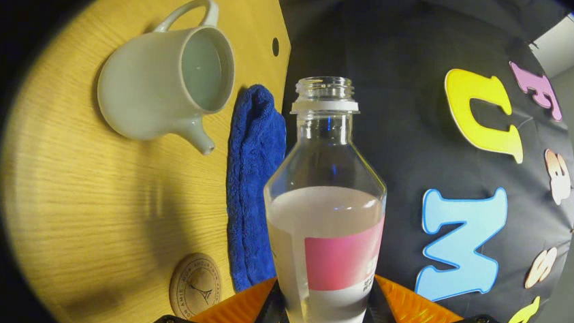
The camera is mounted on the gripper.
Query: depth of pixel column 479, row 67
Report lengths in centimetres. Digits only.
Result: 45.1
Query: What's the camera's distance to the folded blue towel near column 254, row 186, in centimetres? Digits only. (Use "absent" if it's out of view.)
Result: 28.2
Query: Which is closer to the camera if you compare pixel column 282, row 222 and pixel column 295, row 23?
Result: pixel column 282, row 222
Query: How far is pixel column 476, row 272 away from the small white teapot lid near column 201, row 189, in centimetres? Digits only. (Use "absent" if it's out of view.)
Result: absent
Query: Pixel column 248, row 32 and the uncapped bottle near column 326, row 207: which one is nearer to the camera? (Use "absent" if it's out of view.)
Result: uncapped bottle near column 326, row 207
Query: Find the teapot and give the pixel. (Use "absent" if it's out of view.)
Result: column 159, row 82
